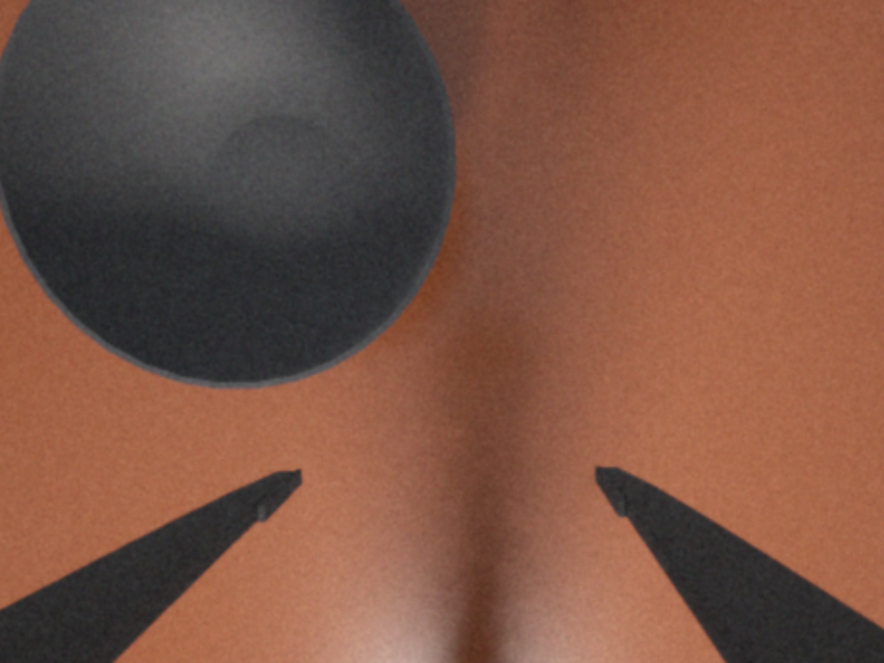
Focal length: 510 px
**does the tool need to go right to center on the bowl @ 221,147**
no

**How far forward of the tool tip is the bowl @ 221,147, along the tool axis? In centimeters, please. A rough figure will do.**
roughly 13 cm

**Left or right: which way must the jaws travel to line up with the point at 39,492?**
left

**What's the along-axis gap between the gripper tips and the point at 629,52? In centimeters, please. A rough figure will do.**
roughly 13 cm

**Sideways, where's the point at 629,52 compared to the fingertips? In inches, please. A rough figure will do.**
right 3 in

